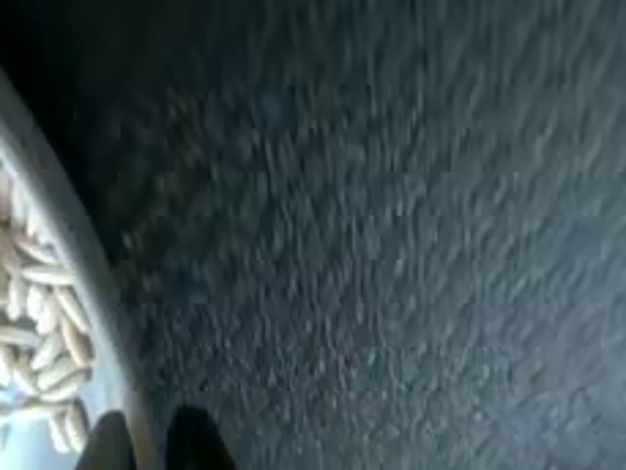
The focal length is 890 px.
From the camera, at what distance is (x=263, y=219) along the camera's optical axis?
107 mm

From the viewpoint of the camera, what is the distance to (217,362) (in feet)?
0.388

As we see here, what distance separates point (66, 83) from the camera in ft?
0.313

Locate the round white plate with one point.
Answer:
[6, 465]

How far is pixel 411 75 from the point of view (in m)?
0.097

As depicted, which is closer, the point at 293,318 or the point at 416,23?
the point at 416,23

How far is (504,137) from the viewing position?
0.102m

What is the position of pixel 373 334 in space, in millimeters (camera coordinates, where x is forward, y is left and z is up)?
(116, -7, -12)

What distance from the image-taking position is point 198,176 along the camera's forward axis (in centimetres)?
10.3

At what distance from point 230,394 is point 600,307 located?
0.047 meters

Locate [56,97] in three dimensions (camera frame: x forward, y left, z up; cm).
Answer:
(9.6, 2.9, 1.5)

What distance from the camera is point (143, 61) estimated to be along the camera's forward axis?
0.095 meters

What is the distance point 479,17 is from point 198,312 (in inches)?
1.95

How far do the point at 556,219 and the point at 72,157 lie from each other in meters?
0.056

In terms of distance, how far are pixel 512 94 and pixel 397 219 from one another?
0.77 inches

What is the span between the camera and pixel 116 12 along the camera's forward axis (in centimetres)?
9.1
